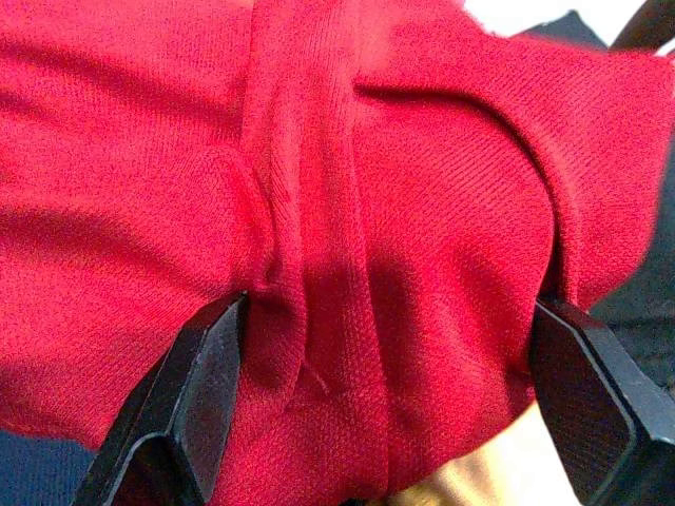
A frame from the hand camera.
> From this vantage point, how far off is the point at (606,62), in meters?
0.096 meters
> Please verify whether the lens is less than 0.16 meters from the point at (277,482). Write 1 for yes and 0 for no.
1
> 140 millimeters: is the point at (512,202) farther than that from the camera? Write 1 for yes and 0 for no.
0
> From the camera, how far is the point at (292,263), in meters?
0.092 meters
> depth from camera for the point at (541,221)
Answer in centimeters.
8.8 centimeters
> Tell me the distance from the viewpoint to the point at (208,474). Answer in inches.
3.0 inches
